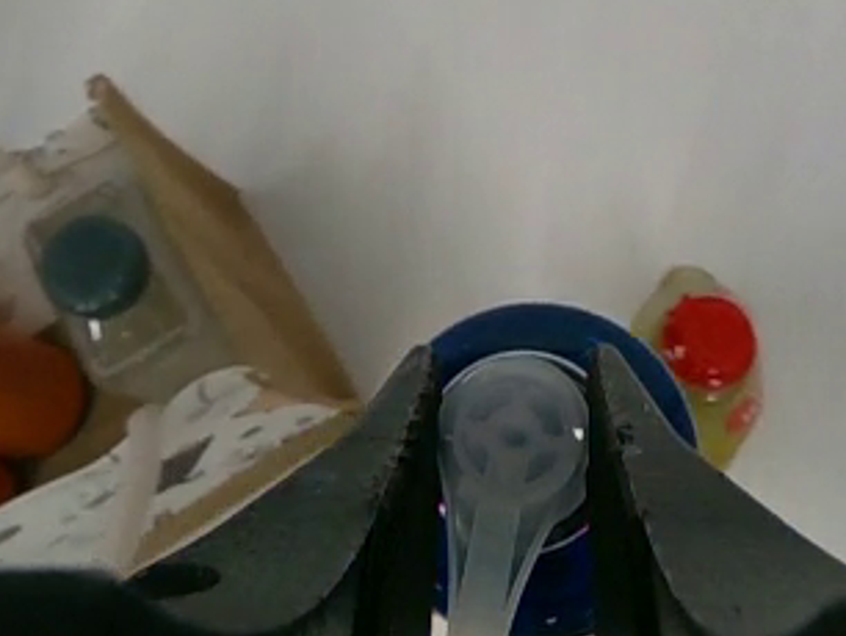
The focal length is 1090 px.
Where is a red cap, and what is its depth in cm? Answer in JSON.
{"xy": [711, 341], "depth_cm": 33.0}
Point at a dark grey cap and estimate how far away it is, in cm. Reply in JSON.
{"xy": [95, 266], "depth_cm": 37.1}
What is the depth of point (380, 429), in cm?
11.0
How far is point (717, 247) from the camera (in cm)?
54.6
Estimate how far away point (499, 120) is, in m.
0.571
